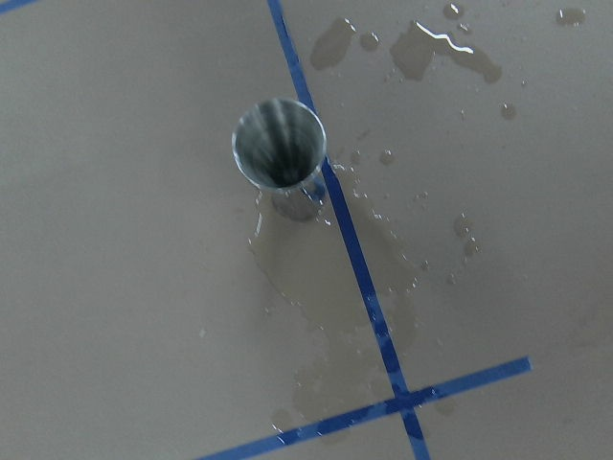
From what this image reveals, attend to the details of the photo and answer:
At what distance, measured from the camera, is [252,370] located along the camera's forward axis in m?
0.328

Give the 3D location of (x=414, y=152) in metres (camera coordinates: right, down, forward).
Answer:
(0.081, -0.060, 0.338)

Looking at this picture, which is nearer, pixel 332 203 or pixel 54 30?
pixel 332 203

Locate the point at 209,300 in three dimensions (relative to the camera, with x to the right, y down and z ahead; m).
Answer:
(-0.074, 0.051, 0.336)

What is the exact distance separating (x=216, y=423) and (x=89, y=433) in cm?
9.7

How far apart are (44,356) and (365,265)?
255 mm

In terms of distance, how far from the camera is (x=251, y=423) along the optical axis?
0.324 meters

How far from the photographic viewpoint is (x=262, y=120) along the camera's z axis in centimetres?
23.9

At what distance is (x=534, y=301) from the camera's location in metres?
0.319

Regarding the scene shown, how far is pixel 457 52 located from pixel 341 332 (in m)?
0.232

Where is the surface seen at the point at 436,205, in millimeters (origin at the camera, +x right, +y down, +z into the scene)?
(96, -20, 332)

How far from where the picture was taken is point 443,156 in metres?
0.336

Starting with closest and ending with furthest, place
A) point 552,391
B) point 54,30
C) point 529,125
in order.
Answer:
point 552,391 < point 529,125 < point 54,30

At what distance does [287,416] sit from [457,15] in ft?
1.086

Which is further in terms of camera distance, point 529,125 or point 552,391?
point 529,125

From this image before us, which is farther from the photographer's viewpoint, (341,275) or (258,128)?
(341,275)

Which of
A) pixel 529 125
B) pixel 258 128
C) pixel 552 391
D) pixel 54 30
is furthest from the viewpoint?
pixel 54 30

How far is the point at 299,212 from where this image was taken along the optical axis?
13.26 inches

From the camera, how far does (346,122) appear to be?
345mm

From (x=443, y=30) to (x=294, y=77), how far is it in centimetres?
12.2

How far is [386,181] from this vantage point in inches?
13.26

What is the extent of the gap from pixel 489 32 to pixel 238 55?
197 millimetres

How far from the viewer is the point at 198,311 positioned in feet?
1.102
